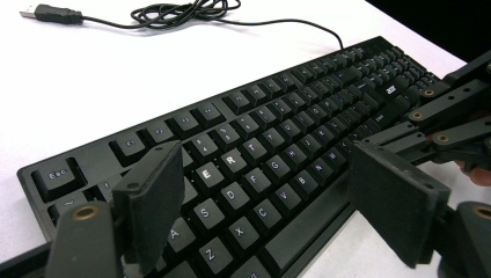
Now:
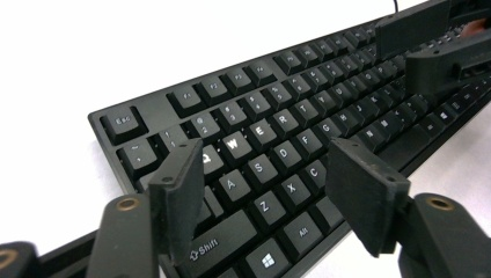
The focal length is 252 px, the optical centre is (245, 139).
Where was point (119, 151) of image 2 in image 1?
[51, 208]
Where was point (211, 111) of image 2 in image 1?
hidden
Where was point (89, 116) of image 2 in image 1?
[19, 172]
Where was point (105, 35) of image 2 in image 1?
[50, 82]
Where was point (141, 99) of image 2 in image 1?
[81, 149]
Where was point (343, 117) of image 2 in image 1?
[291, 153]
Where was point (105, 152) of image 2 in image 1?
[35, 211]
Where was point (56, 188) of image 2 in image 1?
out of view
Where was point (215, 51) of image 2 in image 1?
[167, 93]
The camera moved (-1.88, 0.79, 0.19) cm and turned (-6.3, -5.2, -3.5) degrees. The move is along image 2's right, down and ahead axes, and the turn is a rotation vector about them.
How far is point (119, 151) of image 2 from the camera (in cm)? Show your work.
Same point in image 1: (51, 208)
Lens distortion: small
Corrected for the turn = (51, 208) rotated by (6.3, 5.2, 3.5) degrees = (86, 165)
Parallax in x = 86 - 119 = -33 px
Pixels from centre = 86 - 245 = -159 px
Depth = (focal length × move right - pixels from centre × move ahead) / parallax = (252 × (-1.88) - (-159) × 0.19) / (-33) = (-473.76 - (-30.21)) / (-33) = -443.55 / (-33) = 13.4 cm
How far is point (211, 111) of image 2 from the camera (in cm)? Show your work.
Same point in image 1: hidden, so can't triangulate
Depth by eye ≈ 15.2 cm
